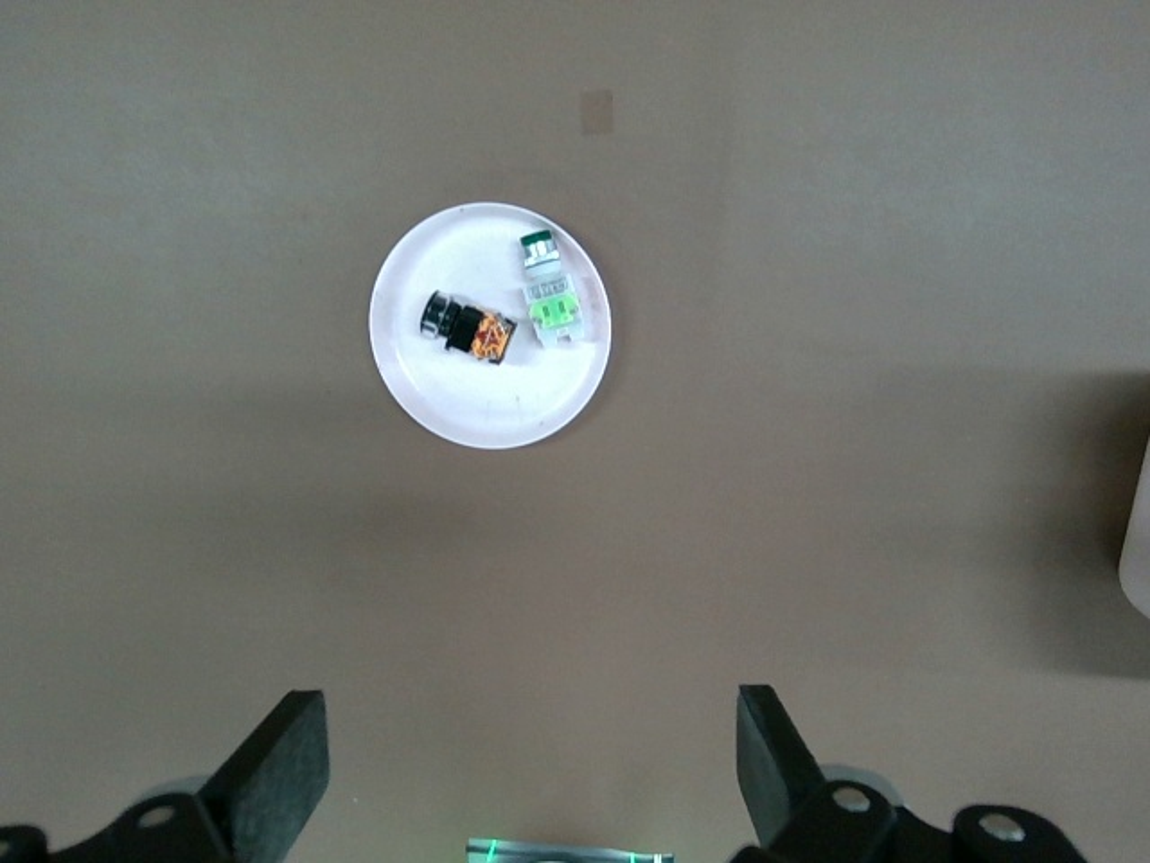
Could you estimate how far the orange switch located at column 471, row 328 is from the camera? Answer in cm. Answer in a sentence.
The z-distance from the camera to the orange switch located at column 471, row 328 is 51.7 cm.
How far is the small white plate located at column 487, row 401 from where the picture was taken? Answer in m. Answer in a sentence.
Along the camera's viewing axis, the small white plate located at column 487, row 401 is 0.557 m out.
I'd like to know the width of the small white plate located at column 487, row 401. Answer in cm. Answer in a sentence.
Edge to edge, the small white plate located at column 487, row 401 spans 18.6 cm.
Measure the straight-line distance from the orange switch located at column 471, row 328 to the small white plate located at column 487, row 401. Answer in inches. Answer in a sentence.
Measured point to point, the orange switch located at column 471, row 328 and the small white plate located at column 487, row 401 are 2.6 in apart.
